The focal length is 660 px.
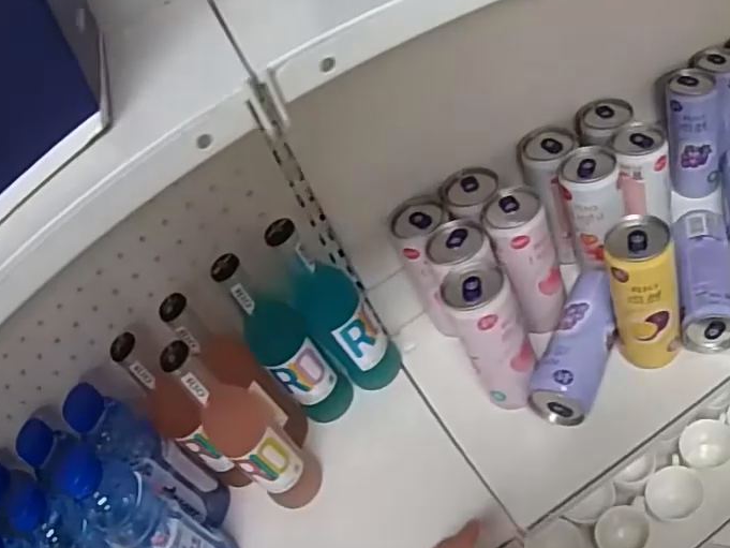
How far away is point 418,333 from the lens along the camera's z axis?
27.60 inches

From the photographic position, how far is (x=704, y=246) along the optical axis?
0.56 meters

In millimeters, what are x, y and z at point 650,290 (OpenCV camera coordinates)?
(225, 11, 488)

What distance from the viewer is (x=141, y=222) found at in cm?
55.2

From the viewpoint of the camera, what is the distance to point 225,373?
1.994 feet

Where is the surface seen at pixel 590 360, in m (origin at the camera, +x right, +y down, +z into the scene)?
(0.188, 0.073, 0.528)

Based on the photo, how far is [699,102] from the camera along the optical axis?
1.969ft

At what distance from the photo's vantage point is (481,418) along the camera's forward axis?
0.59 m

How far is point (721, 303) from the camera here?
1.684 ft

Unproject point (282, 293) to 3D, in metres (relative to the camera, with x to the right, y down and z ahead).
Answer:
(-0.077, 0.016, 0.610)

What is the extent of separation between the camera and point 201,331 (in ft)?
1.95

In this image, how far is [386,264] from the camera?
0.66 meters
